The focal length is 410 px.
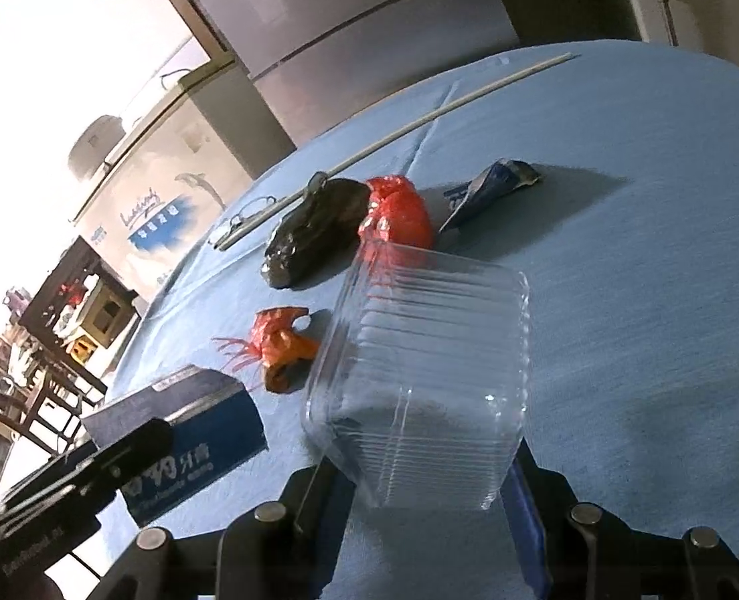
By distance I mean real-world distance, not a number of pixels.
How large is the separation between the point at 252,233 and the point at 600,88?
46.0 centimetres

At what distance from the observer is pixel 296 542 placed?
0.071 metres

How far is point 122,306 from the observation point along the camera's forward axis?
3.162m

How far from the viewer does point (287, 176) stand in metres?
0.645

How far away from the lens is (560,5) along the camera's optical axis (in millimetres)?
962

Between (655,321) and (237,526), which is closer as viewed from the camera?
(237,526)

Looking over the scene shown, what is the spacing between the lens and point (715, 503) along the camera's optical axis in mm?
94

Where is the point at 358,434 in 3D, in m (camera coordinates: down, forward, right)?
(0.026, 0.078, -0.003)

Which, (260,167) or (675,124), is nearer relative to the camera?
(675,124)

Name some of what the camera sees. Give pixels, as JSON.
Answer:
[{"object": "clear ribbed plastic container", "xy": [422, 369]}]

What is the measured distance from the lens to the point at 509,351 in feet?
0.257

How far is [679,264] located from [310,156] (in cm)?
59.4

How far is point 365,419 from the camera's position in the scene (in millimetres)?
74

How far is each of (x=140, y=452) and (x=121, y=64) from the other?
2.096m

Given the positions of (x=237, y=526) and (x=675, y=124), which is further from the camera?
(x=675, y=124)

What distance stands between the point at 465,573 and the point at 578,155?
0.293 metres

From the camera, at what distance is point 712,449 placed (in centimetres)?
10.7

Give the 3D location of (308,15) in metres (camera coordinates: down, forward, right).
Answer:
(-0.572, 0.679, -0.140)
